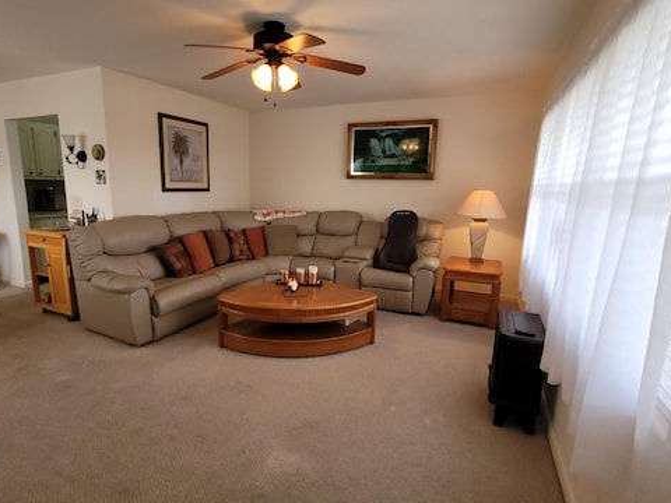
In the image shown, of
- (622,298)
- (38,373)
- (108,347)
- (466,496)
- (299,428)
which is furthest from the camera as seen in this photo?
(108,347)

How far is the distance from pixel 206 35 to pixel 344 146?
2680mm

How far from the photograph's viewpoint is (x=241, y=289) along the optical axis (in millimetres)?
3257

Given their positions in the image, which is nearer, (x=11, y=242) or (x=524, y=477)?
(x=524, y=477)

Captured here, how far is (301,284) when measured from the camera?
3.43 m

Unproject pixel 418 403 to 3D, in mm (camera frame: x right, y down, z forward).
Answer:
(527, 973, 2388)

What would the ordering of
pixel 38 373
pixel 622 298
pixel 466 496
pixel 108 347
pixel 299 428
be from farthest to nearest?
pixel 108 347 > pixel 38 373 > pixel 299 428 > pixel 466 496 > pixel 622 298

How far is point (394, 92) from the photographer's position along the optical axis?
437 cm

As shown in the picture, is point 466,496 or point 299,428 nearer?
point 466,496

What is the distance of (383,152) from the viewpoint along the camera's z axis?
4910 mm

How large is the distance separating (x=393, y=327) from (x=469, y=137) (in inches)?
99.2

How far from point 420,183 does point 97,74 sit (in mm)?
3759

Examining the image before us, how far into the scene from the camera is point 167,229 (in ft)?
12.8

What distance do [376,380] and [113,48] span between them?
335 cm

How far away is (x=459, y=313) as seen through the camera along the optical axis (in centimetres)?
385

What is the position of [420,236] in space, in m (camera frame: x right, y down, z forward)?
(1.02, -0.18, 4.54)

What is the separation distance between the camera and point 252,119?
5608mm

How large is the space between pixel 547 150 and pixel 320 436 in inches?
111

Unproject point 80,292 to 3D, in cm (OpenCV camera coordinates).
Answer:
(-229, 37, 317)

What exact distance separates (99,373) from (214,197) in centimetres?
303

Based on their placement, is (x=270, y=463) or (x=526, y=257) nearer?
(x=270, y=463)

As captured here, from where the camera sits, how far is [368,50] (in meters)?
3.00

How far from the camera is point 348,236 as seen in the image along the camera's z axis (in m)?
4.94
